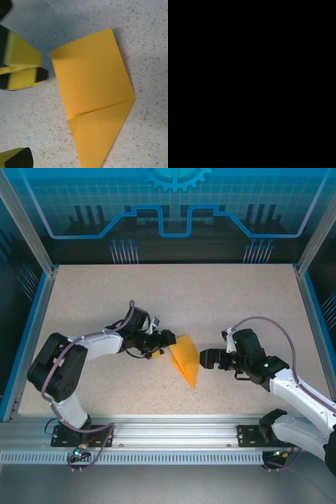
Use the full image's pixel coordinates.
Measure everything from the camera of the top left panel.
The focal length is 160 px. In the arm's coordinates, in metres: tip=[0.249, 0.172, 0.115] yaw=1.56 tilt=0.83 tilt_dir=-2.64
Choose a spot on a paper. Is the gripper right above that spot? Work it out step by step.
Paper: at (91, 92)
Spot straight below the gripper: (148, 145)
Offset right in the picture ≈ -0.073 m
Offset up in the picture ≈ 0.073 m
Picture right, in the arm's axes = (cos(yaw), sin(yaw)) = (cos(1.56), sin(1.56)) = (0.011, 1.000)
Picture up, in the arm's axes = (-sin(yaw), cos(yaw)) = (-1.000, 0.011)
Move = offset right × picture right + offset up × picture up = -0.073 × (0.011, 1.000) + 0.073 × (-1.000, 0.011) = (-0.074, -0.072) m
Goal = tip + move = (0.249, 0.172) + (-0.074, -0.072) = (0.175, 0.100) m
Distance to move = √((-0.074)² + (-0.072)²) = 0.103 m
Lined up (within 0.02 m)? 0.103 ≥ 0.02, so no
